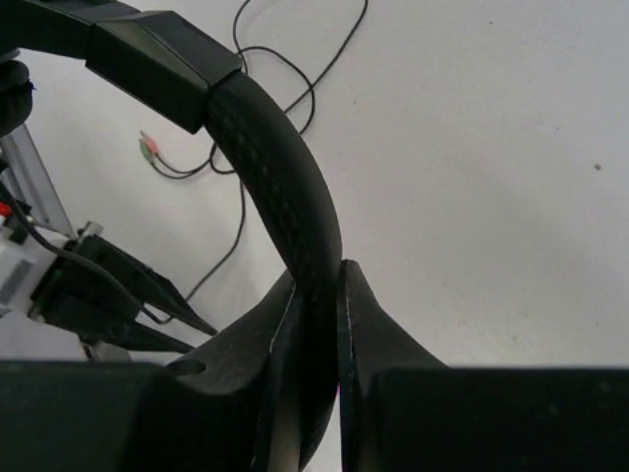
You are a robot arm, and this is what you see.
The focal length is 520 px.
The spot at [71, 263] appears at a camera distance of 15 inches.
The spot at [69, 19] sits 4 inches from the camera.
Of the spot at [532, 299] and the spot at [161, 75], the one with the larger depth is the spot at [532, 299].
Out of the spot at [367, 144] and the spot at [175, 295], closest to the camera is the spot at [175, 295].
From the spot at [175, 295] to the spot at [161, 75] it is 15 inches.
The estimated distance from the spot at [71, 263] to the spot at [367, 144] is 12 inches.
The distance from the camera to the spot at [393, 131] comes out to 22 inches.
